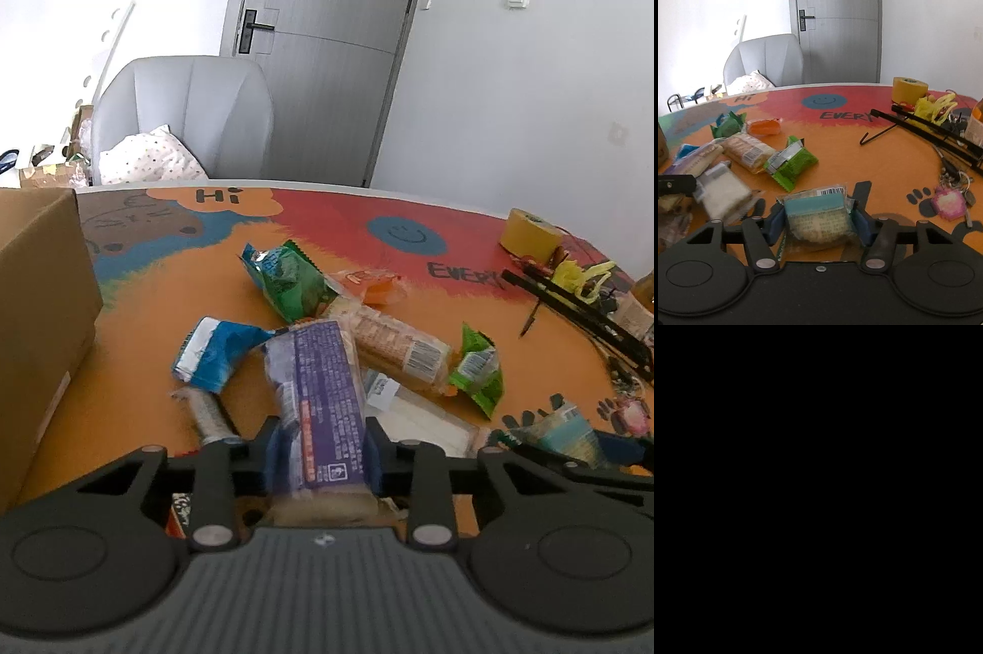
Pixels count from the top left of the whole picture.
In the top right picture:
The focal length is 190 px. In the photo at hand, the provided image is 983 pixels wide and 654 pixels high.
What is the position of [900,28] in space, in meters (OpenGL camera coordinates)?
(0.605, 1.019, -1.050)

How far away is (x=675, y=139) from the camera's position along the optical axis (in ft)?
1.049

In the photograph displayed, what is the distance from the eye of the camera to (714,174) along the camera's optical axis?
0.184 m

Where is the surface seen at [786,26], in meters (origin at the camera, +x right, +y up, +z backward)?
(-0.330, 1.338, -1.452)

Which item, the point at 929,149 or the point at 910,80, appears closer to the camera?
the point at 929,149

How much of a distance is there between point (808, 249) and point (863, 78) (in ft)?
6.539

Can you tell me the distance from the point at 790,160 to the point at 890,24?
1.689m

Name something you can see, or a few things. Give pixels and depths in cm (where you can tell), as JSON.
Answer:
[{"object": "pink fob", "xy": [948, 201], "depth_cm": 16.3}, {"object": "yellow tape roll", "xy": [910, 89], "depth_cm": 32.8}, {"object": "white pack", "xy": [723, 198], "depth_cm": 16.5}, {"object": "teal-labelled cracker pack", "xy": [815, 202], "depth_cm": 13.1}, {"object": "black wire stand", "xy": [941, 138]}, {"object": "orange pack", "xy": [765, 127], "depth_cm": 27.0}]

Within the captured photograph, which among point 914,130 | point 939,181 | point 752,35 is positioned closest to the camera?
point 939,181

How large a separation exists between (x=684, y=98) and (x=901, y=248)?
2.676 m

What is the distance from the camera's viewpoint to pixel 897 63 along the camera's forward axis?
4.184 feet

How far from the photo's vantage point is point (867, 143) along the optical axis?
0.257 m

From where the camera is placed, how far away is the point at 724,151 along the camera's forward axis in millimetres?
240

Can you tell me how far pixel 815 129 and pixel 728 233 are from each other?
0.232 m

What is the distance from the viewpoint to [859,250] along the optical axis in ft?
0.457

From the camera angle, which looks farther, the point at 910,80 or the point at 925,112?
the point at 910,80

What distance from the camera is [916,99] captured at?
1.091 ft

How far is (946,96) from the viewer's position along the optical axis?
24.8 cm
